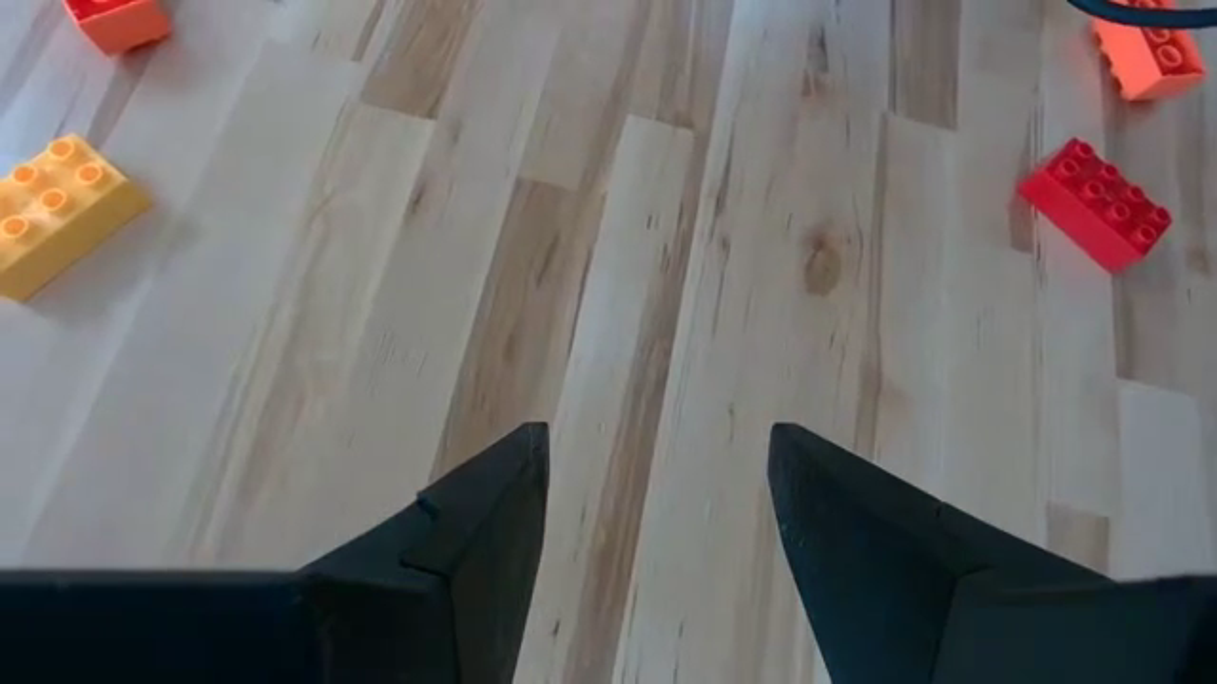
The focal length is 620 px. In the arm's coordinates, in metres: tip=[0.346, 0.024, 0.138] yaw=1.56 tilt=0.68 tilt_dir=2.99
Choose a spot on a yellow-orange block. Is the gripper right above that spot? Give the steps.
Yellow-orange block: at (69, 200)
Spot straight below the gripper: (597, 512)
Offset right in the picture ≈ -0.215 m
Offset up in the picture ≈ 0.117 m
Picture right, in the arm's axes = (cos(yaw), sin(yaw)) = (cos(1.56), sin(1.56)) = (0.011, 1.000)
Picture up, in the arm's axes = (-sin(yaw), cos(yaw)) = (-1.000, 0.011)
Move = offset right · picture right + offset up · picture up = -0.215 · (0.011, 1.000) + 0.117 · (-1.000, 0.011) = (-0.119, -0.214) m
Goal = tip + move = (0.346, 0.024) + (-0.119, -0.214) = (0.227, -0.190) m
Length of the move = √((-0.119)² + (-0.214)²) = 0.245 m
Lined up (within 0.02 m)? 0.245 ≥ 0.02, so no
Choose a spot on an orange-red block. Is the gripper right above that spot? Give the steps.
Orange-red block: at (1155, 59)
Spot straight below the gripper: (597, 512)
Offset right in the picture ≈ 0.307 m
Offset up in the picture ≈ 0.242 m
Picture right, in the arm's axes = (cos(yaw), sin(yaw)) = (cos(1.56), sin(1.56)) = (0.011, 1.000)
Picture up, in the arm's axes = (-sin(yaw), cos(yaw)) = (-1.000, 0.011)
Move = offset right · picture right + offset up · picture up = 0.307 · (0.011, 1.000) + 0.242 · (-1.000, 0.011) = (-0.239, 0.310) m
Goal = tip + move = (0.346, 0.024) + (-0.239, 0.310) = (0.107, 0.334) m
Length of the move = √((-0.239)² + 0.310²) = 0.391 m
Lined up (within 0.02 m)? 0.391 ≥ 0.02, so no
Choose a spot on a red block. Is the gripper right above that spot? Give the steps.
Red block: at (1079, 190)
Spot straight below the gripper: (597, 512)
Offset right in the picture ≈ 0.244 m
Offset up in the picture ≈ 0.158 m
Picture right, in the arm's axes = (cos(yaw), sin(yaw)) = (cos(1.56), sin(1.56)) = (0.011, 1.000)
Picture up, in the arm's axes = (-sin(yaw), cos(yaw)) = (-1.000, 0.011)
Move = offset right · picture right + offset up · picture up = 0.244 · (0.011, 1.000) + 0.158 · (-1.000, 0.011) = (-0.155, 0.246) m
Goal = tip + move = (0.346, 0.024) + (-0.155, 0.246) = (0.191, 0.270) m
Length of the move = √((-0.155)² + 0.246²) = 0.291 m
Lined up (within 0.02 m)? 0.291 ≥ 0.02, so no
